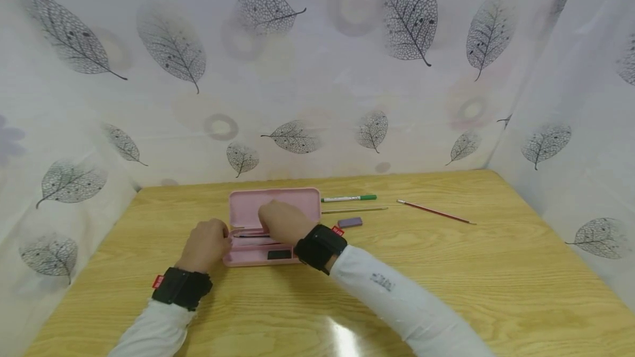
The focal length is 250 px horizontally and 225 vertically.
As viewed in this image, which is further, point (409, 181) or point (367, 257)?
point (409, 181)

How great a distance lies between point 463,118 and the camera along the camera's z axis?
1.963 ft

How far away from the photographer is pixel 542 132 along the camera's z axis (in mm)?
564

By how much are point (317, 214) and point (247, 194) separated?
6.34 inches

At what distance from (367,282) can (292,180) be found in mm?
410

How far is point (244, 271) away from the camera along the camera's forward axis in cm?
49.0

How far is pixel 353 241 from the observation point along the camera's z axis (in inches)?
21.45

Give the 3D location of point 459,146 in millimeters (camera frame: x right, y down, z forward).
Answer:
(373, -92, 653)

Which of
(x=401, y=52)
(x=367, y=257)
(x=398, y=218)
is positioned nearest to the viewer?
(x=367, y=257)

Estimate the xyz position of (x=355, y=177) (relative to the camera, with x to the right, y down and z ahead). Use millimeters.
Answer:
(108, -2, 706)

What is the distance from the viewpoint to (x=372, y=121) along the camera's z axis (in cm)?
57.7

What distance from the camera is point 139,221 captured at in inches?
23.47

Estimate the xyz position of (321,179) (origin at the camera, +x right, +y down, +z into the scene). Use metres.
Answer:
(0.013, 0.003, 0.699)

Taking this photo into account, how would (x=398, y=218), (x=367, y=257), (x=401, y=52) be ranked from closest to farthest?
(x=367, y=257)
(x=401, y=52)
(x=398, y=218)

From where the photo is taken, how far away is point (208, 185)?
68.7 cm

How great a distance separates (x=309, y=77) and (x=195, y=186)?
1.430ft

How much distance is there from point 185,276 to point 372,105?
49.6 cm

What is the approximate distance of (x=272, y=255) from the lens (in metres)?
0.509

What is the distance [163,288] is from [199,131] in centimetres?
36.9

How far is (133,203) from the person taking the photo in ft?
2.088

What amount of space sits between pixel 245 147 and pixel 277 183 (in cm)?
13.5

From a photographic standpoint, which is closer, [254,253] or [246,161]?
[254,253]

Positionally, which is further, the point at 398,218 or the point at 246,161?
the point at 246,161
